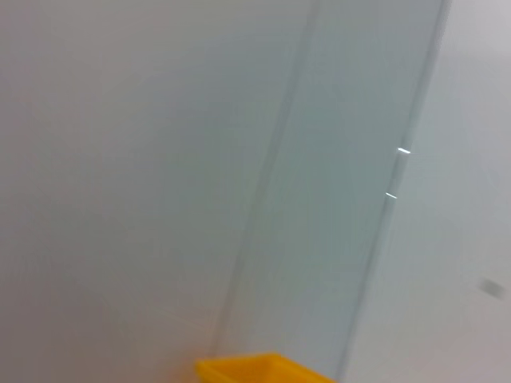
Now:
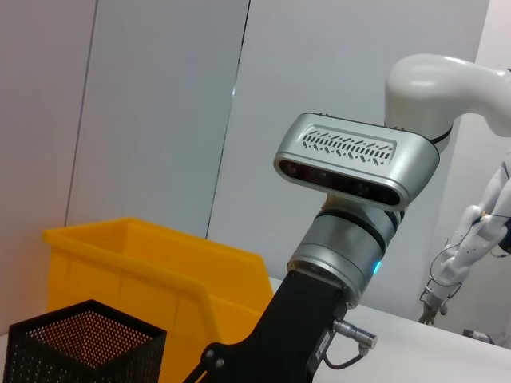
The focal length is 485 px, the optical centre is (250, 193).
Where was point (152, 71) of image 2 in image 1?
[311, 205]
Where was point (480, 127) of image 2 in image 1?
out of view
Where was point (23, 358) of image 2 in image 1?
out of view
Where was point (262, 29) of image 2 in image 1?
[417, 166]
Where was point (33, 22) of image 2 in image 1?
[219, 164]
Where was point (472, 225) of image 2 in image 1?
out of view
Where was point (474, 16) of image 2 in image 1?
out of view
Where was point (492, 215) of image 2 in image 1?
out of view
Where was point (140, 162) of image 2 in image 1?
[290, 294]
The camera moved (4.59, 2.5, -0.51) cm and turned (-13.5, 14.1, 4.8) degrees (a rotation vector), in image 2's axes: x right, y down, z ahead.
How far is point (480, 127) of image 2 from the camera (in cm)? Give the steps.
Same point in image 1: out of view, so can't triangulate
Estimated depth ≈ 233.3 cm
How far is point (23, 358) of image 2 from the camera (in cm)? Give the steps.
Same point in image 1: out of view, so can't triangulate
Estimated depth ≈ 29.9 cm
